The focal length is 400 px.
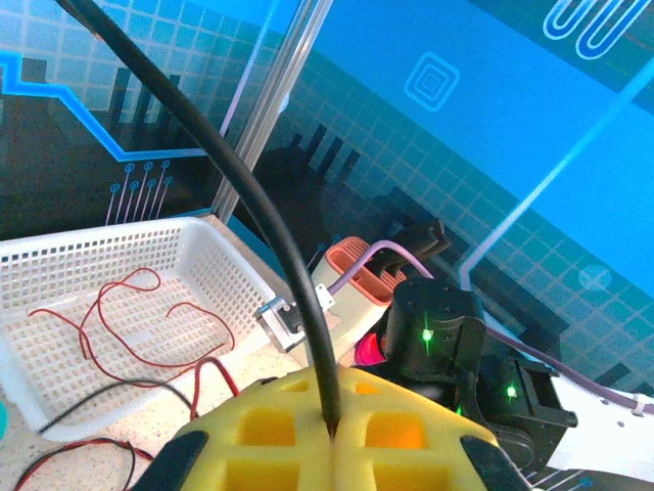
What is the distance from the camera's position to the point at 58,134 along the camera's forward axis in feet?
1.740

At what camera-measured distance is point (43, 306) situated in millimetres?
534

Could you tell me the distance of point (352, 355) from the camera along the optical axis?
30.20 inches

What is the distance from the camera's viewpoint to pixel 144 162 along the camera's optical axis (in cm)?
68.2

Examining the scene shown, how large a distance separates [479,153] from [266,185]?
45.2 cm

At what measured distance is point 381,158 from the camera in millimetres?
739

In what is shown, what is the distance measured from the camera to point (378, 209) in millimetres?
769

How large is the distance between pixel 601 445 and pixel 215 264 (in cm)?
56.2

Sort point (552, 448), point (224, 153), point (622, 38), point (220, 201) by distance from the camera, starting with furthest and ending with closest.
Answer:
point (220, 201) → point (622, 38) → point (552, 448) → point (224, 153)

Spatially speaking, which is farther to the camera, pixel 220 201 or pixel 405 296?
pixel 220 201

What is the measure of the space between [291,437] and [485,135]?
663 mm

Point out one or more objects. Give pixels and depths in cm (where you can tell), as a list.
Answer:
- black cable [261, 210]
- white basket [220, 268]: 67.1 cm

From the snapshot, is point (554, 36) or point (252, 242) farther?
point (252, 242)

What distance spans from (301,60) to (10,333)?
0.635 metres

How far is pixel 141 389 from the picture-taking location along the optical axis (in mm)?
521

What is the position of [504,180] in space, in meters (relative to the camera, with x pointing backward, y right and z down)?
(-0.644, 0.289, -0.105)

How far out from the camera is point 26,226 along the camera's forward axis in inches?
23.01

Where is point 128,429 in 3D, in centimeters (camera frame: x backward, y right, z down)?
(-48.3, -24.4, 22.6)
